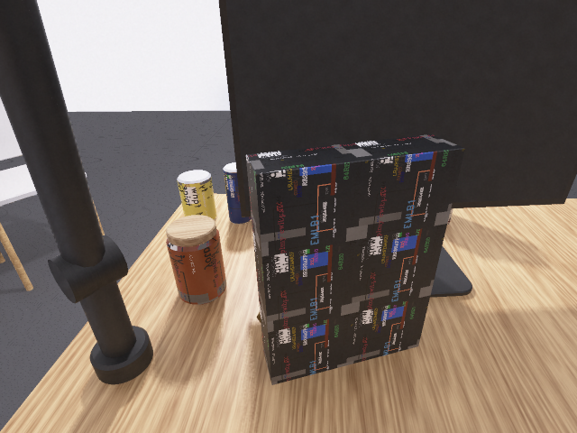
Next, the distance between pixel (169, 208) and the monitor @ (413, 87). [cm] No need to be exact. Say it as you would aloud.
Answer: Two hundred nine centimetres.
The can @ (196, 193) is how far from the camera in cm? No need to be exact. Say it as you would aloud.
Answer: Seventy-three centimetres.
Is the camera closer to the jar @ (196, 259) than to the box @ (347, 247)?
Answer: No.
Depth of pixel (565, 197) from the viewer in cm? No need to be exact. Say it as you would aloud.
Answer: Fifty-six centimetres.
